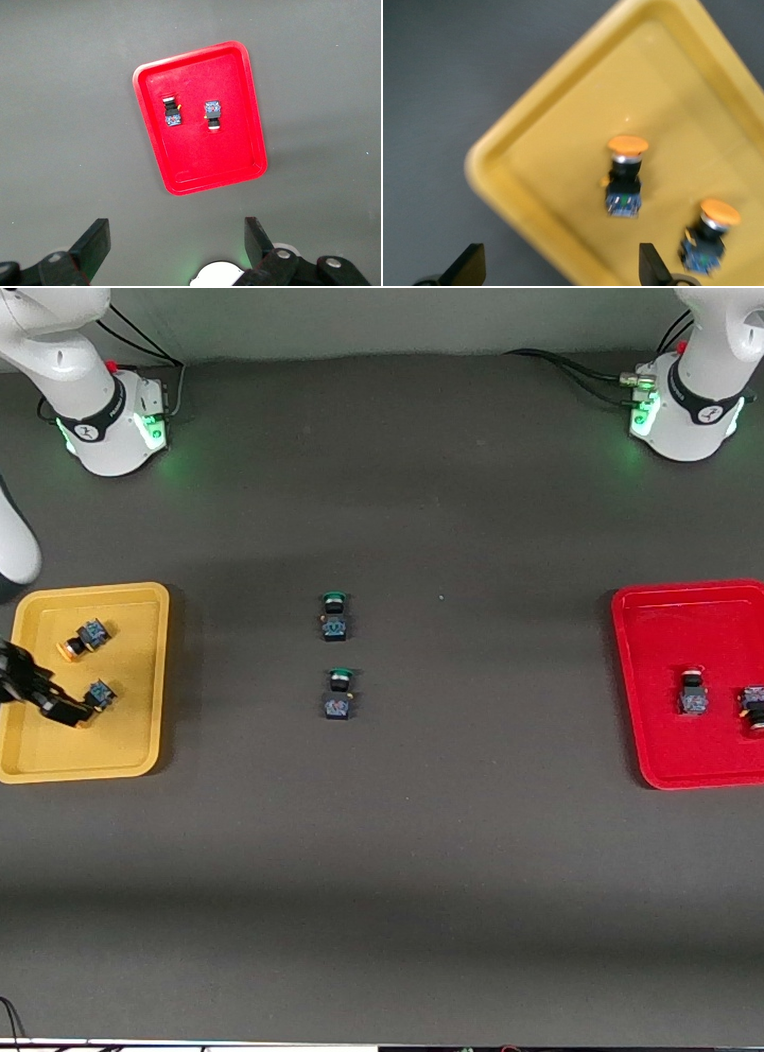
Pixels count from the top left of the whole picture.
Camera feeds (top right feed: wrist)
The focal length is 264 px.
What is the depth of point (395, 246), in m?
0.35
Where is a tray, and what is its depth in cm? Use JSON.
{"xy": [661, 77], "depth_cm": 26.3}
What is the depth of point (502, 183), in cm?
28.9
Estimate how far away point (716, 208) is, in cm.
28.1
